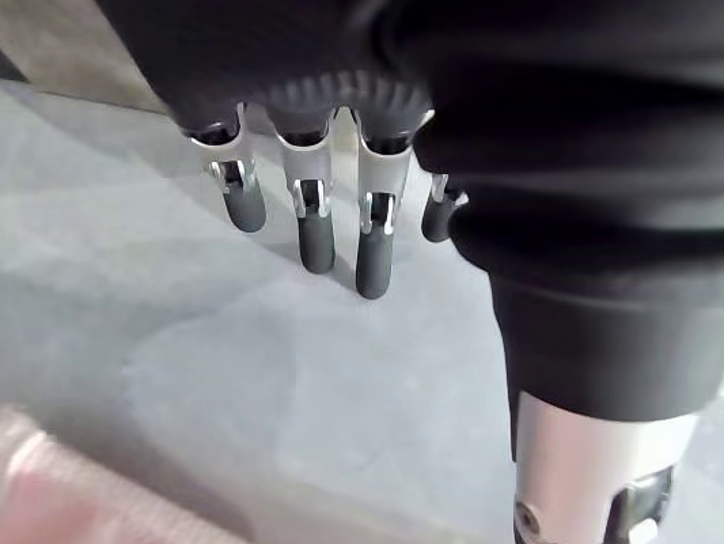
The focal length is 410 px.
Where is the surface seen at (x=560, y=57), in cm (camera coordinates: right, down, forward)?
(2.2, -2.3, 4.5)

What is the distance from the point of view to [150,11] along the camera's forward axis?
0.07 meters

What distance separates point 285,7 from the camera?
6.5 cm

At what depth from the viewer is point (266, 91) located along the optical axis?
0.262 feet

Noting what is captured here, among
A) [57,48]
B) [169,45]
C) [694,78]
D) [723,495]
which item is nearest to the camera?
[694,78]

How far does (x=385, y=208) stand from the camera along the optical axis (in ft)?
0.43

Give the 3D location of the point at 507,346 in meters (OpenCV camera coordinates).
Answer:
(0.023, 0.012, 0.062)

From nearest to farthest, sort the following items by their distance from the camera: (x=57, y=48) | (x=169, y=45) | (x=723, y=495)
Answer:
(x=169, y=45), (x=723, y=495), (x=57, y=48)

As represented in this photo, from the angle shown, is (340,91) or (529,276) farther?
(340,91)

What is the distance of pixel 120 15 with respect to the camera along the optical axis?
0.237ft

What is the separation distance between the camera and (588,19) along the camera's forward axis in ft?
0.14

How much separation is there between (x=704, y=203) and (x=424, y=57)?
38mm

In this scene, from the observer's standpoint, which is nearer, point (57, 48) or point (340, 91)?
point (340, 91)

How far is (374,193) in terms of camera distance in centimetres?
13.2

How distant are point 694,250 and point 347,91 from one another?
6.2 centimetres

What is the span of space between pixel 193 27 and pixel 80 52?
0.14 m

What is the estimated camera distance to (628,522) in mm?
58

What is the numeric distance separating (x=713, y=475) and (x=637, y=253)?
0.408 feet

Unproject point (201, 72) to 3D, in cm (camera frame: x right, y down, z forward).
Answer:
(-2.9, -3.6, 7.9)

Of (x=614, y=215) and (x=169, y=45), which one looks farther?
(x=169, y=45)

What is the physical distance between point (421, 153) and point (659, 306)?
3.8 cm

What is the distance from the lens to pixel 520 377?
59 mm
